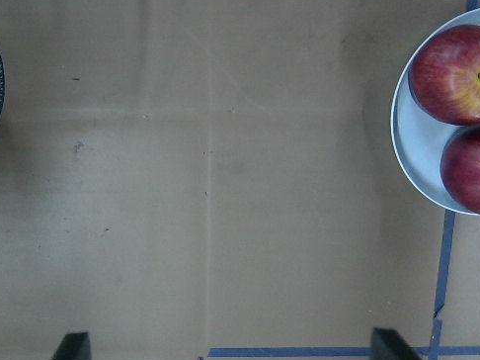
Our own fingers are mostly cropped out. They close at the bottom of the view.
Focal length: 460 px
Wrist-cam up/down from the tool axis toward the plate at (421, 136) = up
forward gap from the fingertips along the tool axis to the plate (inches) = 10.3
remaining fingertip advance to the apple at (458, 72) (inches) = 7.8
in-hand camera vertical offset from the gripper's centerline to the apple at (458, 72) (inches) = 4.6 up
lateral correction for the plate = right
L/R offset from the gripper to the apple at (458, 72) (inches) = 7.3 to the right
